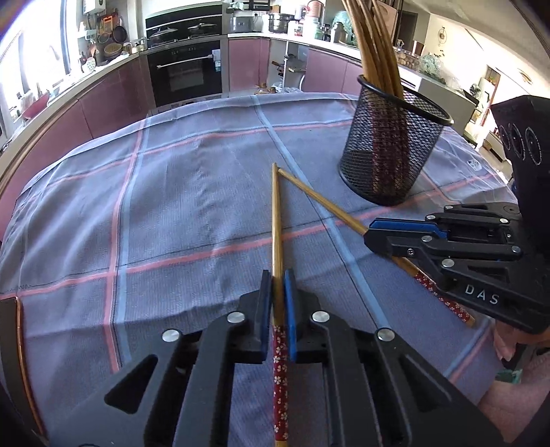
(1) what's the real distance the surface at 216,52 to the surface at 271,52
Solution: 555 mm.
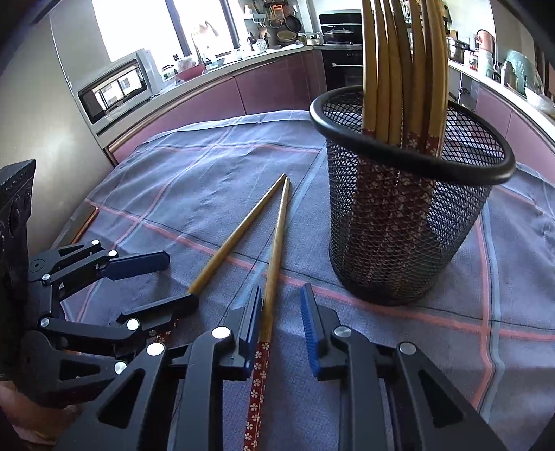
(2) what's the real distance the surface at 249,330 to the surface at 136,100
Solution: 951 mm.
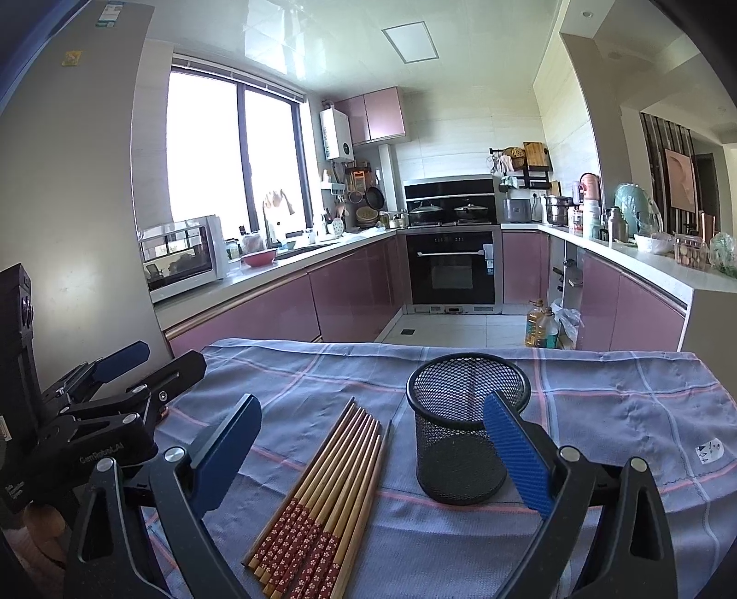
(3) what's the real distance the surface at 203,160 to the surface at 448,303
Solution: 2190 mm.
